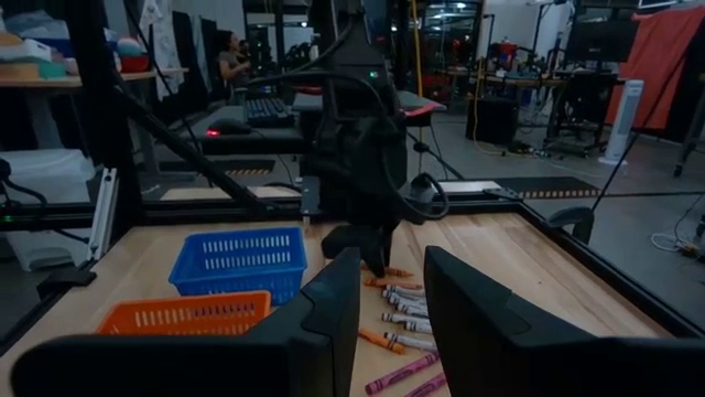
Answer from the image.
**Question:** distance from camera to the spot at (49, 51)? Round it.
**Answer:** ~70 inches

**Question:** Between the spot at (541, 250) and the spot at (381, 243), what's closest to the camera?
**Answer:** The spot at (381, 243)

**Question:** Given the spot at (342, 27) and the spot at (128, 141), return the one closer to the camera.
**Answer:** The spot at (342, 27)

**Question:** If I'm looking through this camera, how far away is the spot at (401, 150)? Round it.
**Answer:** ~14 inches

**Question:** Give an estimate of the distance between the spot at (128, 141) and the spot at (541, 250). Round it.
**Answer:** ~27 inches

